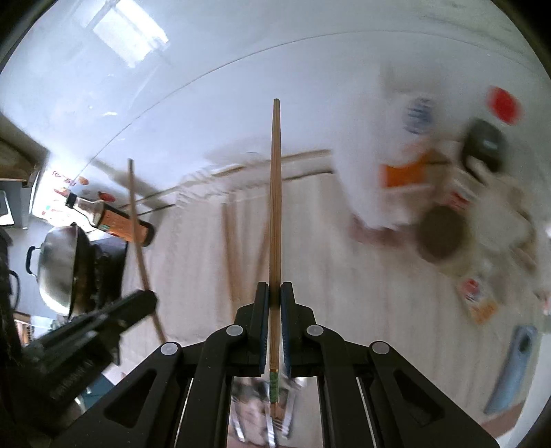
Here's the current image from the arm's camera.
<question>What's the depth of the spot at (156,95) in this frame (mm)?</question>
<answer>about 182 millimetres</answer>
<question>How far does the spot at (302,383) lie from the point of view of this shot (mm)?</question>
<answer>about 248 millimetres</answer>
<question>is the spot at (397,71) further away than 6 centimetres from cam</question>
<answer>yes</answer>
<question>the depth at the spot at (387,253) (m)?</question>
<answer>about 0.265 metres</answer>
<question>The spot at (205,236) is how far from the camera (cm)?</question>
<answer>about 38.8 centimetres</answer>
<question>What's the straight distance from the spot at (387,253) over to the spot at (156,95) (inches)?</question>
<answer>about 14.0 inches</answer>
